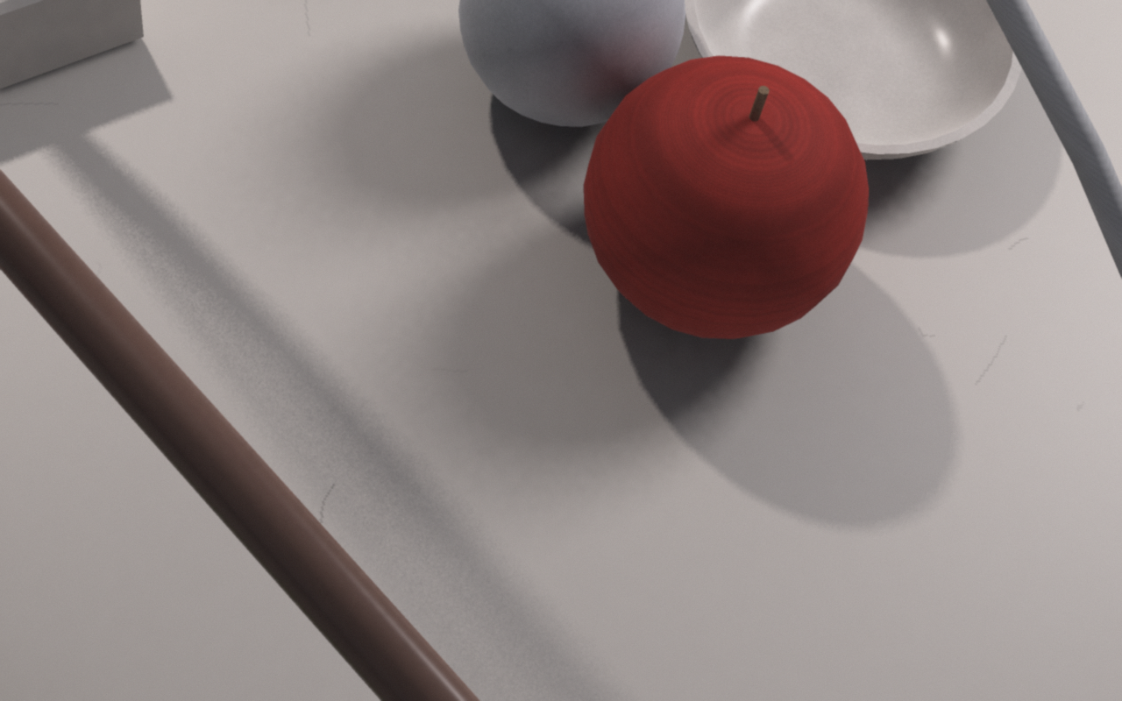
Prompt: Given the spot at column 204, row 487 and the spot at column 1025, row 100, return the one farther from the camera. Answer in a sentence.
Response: The spot at column 1025, row 100 lies farther out.

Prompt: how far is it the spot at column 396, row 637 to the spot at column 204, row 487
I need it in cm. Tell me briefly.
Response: Around 2.8 centimeters, point to point.

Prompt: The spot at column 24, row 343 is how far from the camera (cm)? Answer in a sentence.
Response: That's 45.1 centimeters.

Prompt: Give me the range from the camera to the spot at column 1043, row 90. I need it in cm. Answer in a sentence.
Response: That's 21.8 centimeters.

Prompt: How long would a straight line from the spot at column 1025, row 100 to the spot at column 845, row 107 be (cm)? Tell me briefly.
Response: Estimated: 5.7 centimeters.

